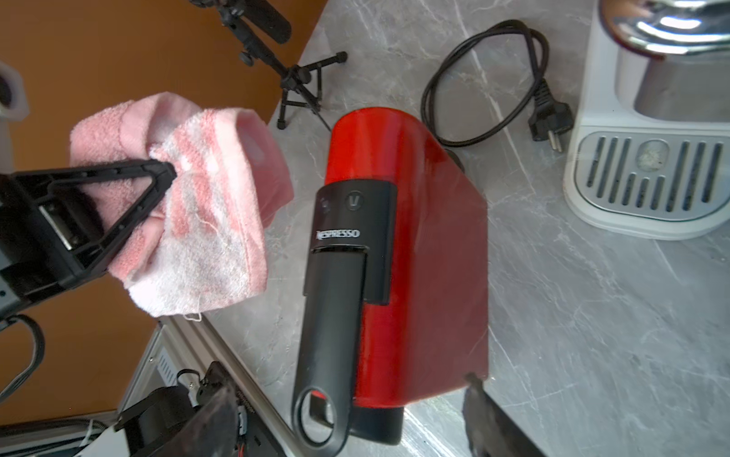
Looking at this photo, what's the depth of the spot at <220, 63>? Tell me briefly. -> 55.0 centimetres, roughly.
The spot at <466, 413> vs the spot at <620, 282>, which is nearer the lens? Tell me briefly. -> The spot at <466, 413> is the nearer one.
Depth to the spot at <315, 428>, please. Tell me briefly. -> The camera is 17.7 centimetres from the spot at <315, 428>.
